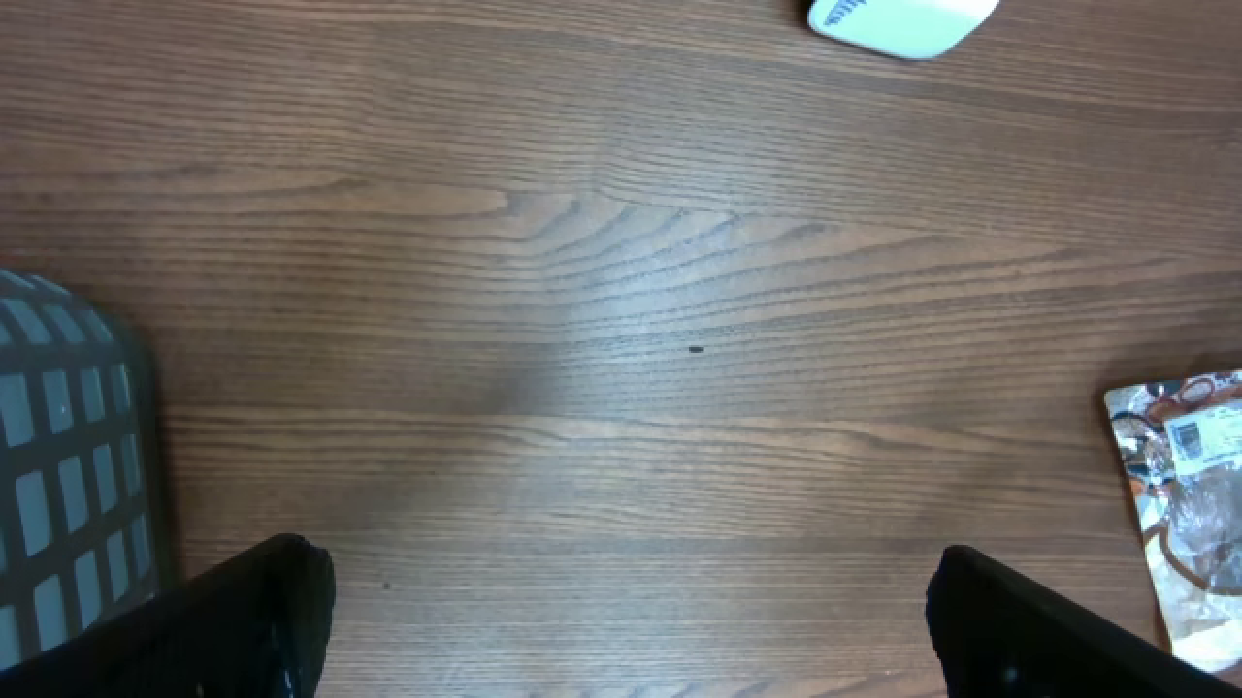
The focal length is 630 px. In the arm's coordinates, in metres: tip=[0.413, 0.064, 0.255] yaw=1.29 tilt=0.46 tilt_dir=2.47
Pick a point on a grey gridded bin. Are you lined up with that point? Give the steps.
Grey gridded bin: pixel (84, 541)
Spot straight below the gripper: (535, 392)
Error right in the image: about -0.170 m
Error up in the image: about -0.044 m
Image right, in the arm's axes = (cos(yaw), sin(yaw)) = (cos(1.29), sin(1.29)) = (0.277, 0.961)
Image up, in the arm's axes = (-sin(yaw), cos(yaw)) = (-0.961, 0.277)
Move = error right * image right + error up * image up = -0.170 * (0.277, 0.961) + (-0.044) * (-0.961, 0.277) = (-0.005, -0.176) m
Target = tip + move = (0.413, 0.064) + (-0.005, -0.176) = (0.408, -0.112) m
Distance to move = sqrt((-0.005)^2 + (-0.176)^2) = 0.176 m
Lined up (within 0.02 m)? 0.176 >= 0.02, so no
